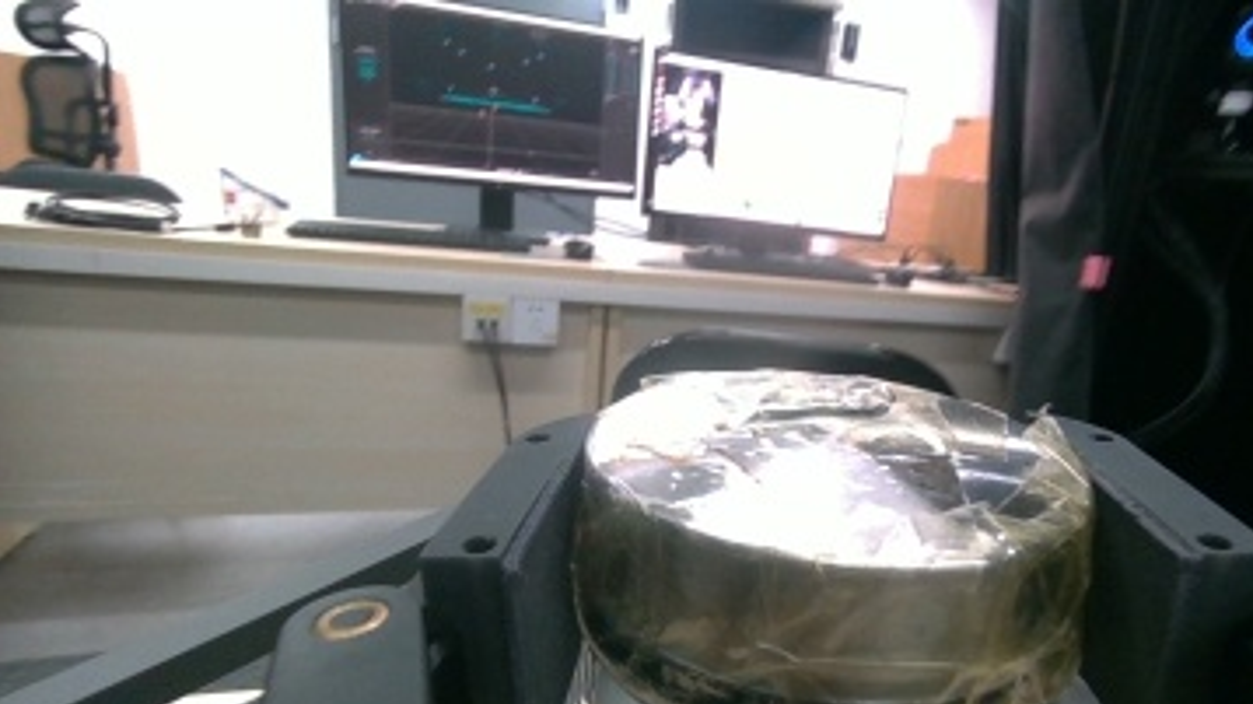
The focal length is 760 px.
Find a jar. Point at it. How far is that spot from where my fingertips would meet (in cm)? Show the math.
Where the fingertips would meet: at (802, 472), depth: about 11.4 cm
Jar: at (834, 534), depth: about 7.0 cm
Ahead = object depth - fingertip depth = 7.0 - 11.4 = -4.4 cm
Right of the fingertips: about -0.1 cm
Down from the fingertips: about 0.3 cm
Distance = sqrt(ahead^2 + right^2 + down^2) = sqrt((-4.4)^2 + (-0.1)^2 + 0.3^2) = 4.4 cm
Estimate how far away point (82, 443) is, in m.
1.279
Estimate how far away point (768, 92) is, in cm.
172.6
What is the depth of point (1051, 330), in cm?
143.5
